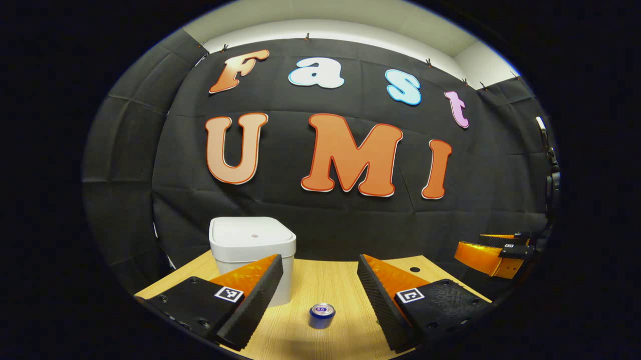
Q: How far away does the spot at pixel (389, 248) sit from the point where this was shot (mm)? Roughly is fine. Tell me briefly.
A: 654 mm.
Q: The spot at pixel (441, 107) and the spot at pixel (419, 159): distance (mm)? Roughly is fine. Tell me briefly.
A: Around 353 mm.
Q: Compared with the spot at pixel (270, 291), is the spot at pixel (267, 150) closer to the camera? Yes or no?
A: no
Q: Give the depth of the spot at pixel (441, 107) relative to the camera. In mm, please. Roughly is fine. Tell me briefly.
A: That's 513 mm.
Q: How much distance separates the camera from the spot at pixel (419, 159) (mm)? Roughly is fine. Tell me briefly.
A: 558 mm.
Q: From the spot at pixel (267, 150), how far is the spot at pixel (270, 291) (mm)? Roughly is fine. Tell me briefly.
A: Best guess: 551 mm.
